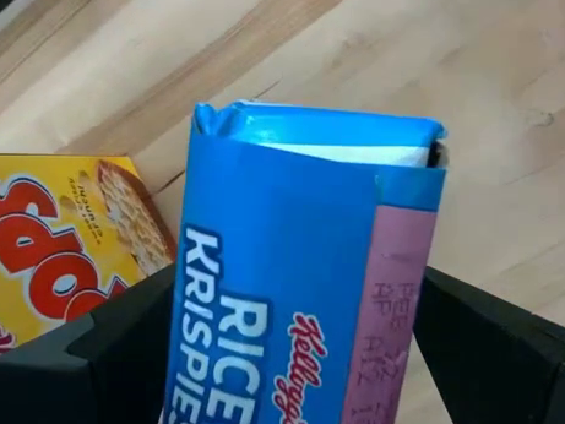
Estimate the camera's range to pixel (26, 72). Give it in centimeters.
Pixel (26, 72) sits about 18.4 centimeters away.
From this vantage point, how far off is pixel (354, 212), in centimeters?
The depth is 6.2 centimeters.
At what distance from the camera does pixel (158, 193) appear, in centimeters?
About 18.4 centimeters from the camera.
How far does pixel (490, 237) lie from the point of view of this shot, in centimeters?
17.2 centimeters from the camera.
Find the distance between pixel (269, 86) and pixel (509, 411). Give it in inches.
It's about 5.7 inches.
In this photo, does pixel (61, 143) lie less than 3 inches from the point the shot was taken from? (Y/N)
N
